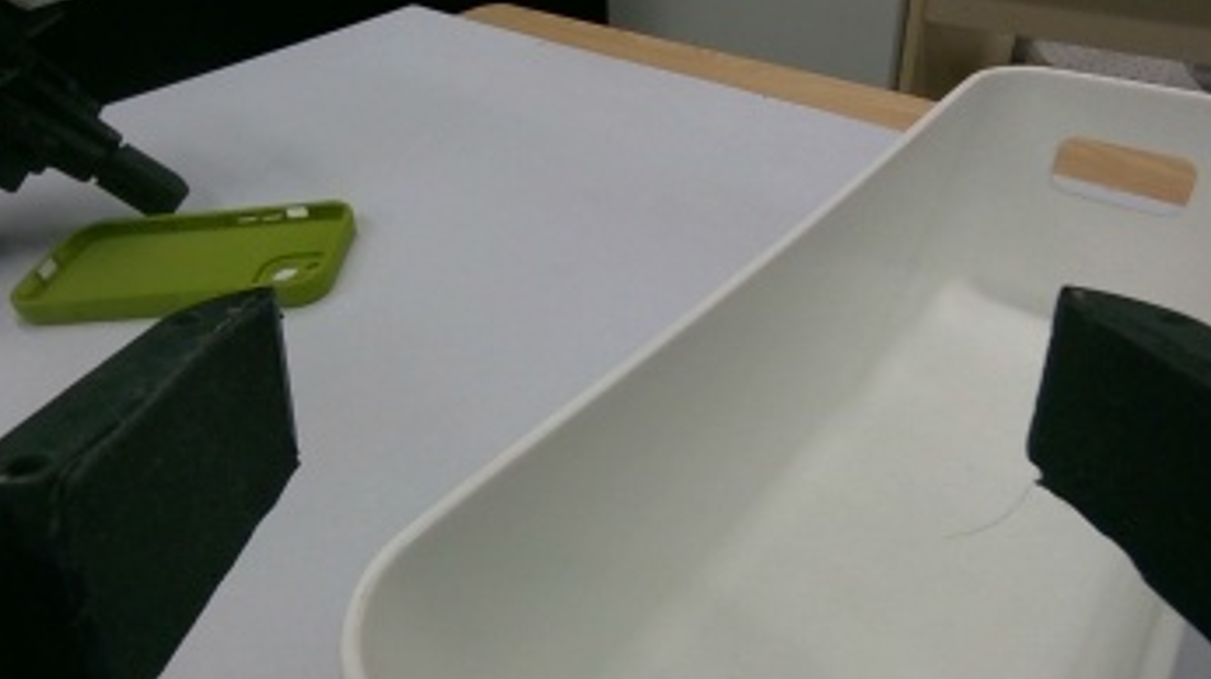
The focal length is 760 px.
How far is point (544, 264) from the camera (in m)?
0.36
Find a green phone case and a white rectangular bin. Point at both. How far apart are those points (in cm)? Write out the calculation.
Green phone case: at (134, 267), depth ≈ 38.0 cm
White rectangular bin: at (768, 516), depth ≈ 23.0 cm
Difference in the image plane ≈ 29.2 cm
Depth difference = 38.0 - 23.0 = 15.0 cm
Straight-line distance = √(difference in the image plane² + depth difference²) = √(29.2² + 15.0²) = 32.8 cm
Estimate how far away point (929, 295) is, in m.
0.29
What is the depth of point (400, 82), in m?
0.57
